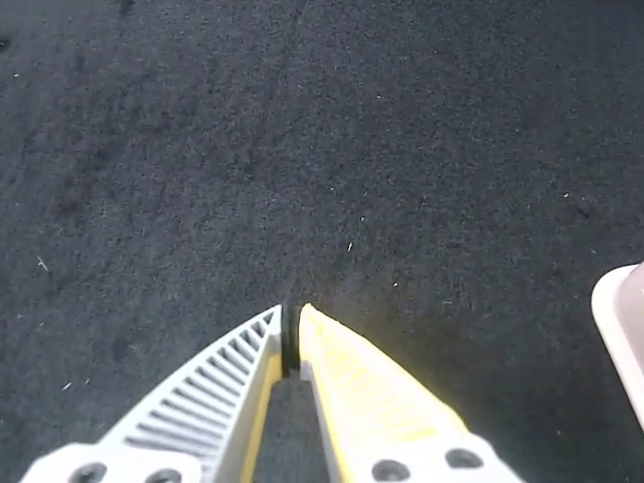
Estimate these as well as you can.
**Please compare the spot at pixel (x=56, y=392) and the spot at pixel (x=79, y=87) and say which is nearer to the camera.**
spot at pixel (x=56, y=392)

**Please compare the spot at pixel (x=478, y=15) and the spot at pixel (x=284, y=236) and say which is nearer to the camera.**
spot at pixel (x=284, y=236)

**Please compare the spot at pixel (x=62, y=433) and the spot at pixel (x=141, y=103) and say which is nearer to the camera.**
spot at pixel (x=62, y=433)

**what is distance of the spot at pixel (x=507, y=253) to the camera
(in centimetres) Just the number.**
18.4

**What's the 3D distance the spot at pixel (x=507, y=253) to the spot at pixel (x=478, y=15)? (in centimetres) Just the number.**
12.9

